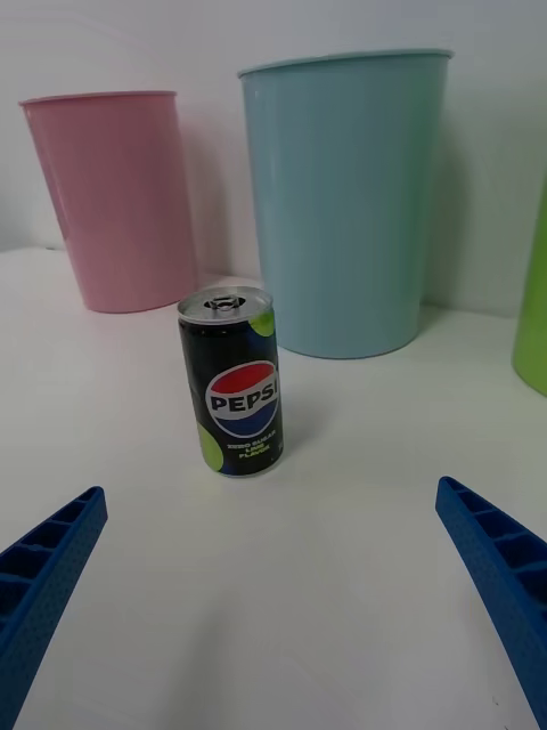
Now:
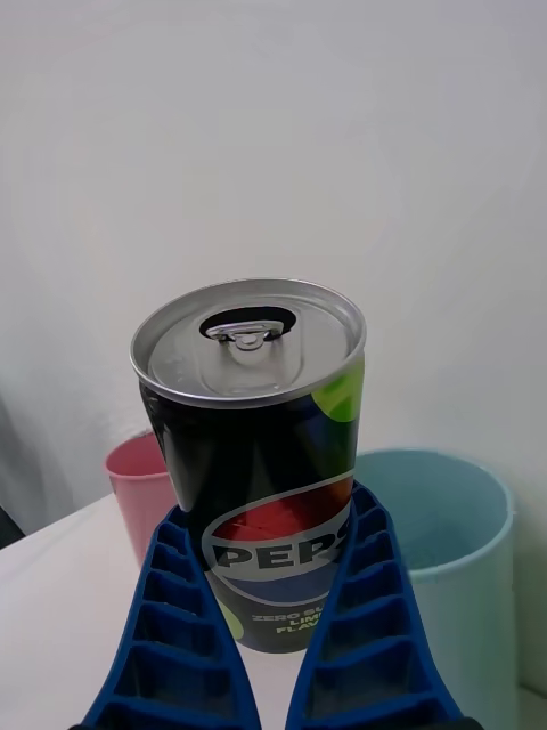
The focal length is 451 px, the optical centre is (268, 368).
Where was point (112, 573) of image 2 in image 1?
[18, 290]
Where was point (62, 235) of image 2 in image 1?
out of view
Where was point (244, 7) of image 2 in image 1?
out of view
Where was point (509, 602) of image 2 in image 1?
[434, 152]
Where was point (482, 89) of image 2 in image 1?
out of view
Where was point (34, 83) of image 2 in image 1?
out of view
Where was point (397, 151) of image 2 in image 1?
out of view
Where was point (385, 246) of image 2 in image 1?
out of view
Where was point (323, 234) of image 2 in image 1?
out of view
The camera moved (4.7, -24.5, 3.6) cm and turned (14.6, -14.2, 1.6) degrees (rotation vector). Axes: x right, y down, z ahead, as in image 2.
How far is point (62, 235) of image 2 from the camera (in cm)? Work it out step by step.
Match in image 1: out of view, so can't triangulate
Depth by eye ≈ 82.5 cm
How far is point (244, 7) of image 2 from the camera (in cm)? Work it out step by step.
Match in image 1: out of view, so can't triangulate
Depth by eye ≈ 39.8 cm
